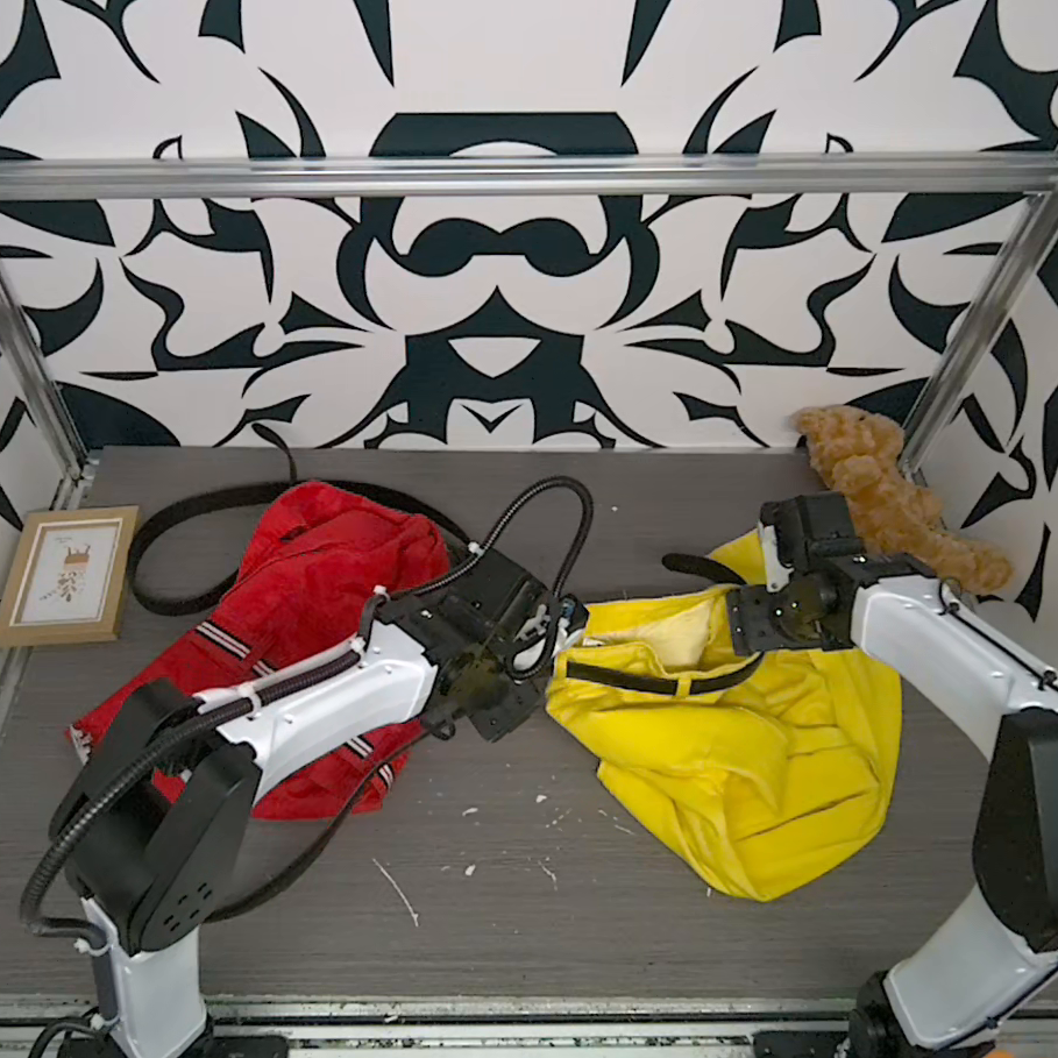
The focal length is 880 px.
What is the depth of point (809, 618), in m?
0.703
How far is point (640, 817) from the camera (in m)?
0.895
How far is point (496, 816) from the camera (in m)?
0.909
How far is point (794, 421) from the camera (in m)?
1.207
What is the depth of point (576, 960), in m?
0.822
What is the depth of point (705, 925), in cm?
84.7
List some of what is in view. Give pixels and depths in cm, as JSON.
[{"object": "wooden framed picture", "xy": [70, 575], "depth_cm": 108.0}]
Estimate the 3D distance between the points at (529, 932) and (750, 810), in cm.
24.3
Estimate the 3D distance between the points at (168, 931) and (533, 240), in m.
0.819
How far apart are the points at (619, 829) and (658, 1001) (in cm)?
15.9
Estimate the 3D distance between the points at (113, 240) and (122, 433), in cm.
30.4
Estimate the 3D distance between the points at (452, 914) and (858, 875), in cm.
40.3
